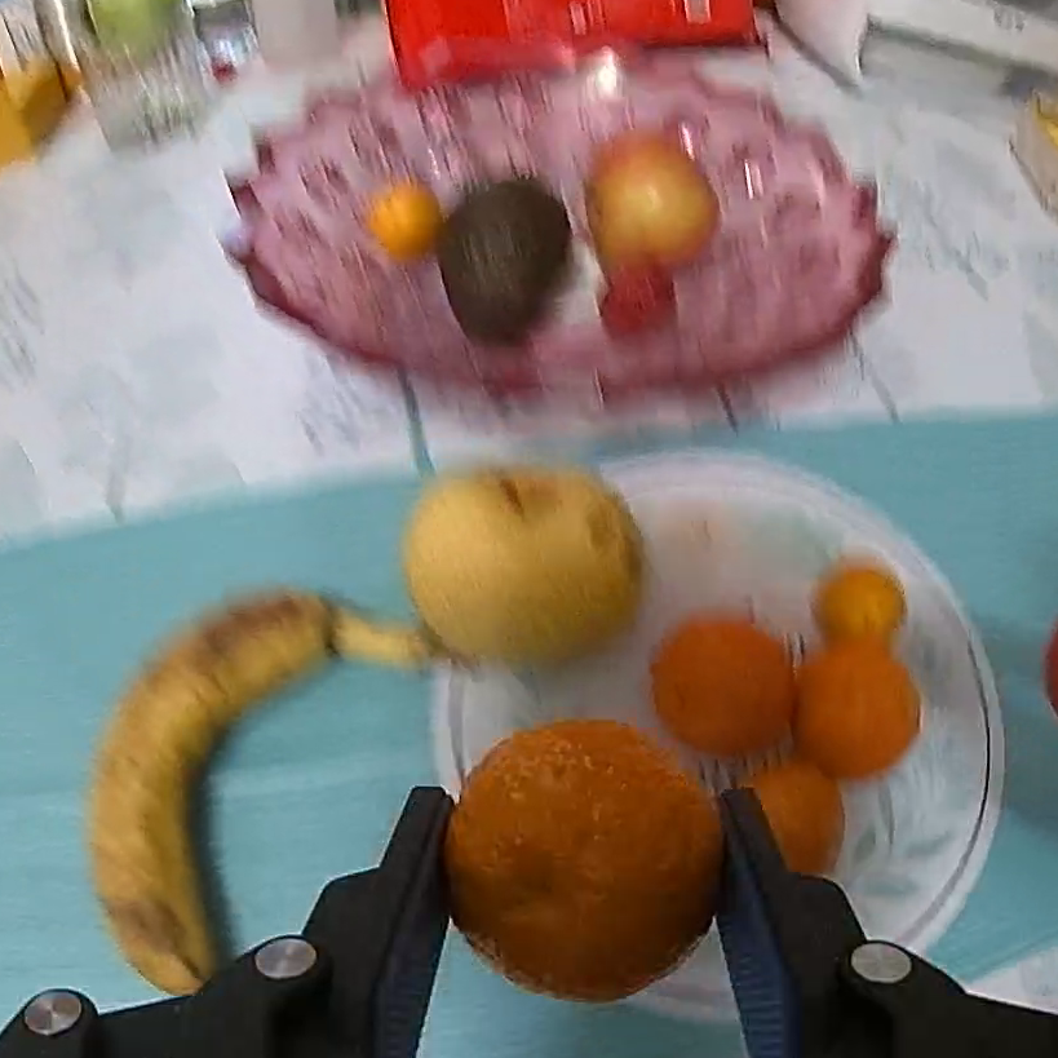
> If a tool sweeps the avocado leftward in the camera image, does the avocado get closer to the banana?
yes
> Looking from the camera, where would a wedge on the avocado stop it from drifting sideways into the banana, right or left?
left
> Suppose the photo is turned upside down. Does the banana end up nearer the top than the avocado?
yes
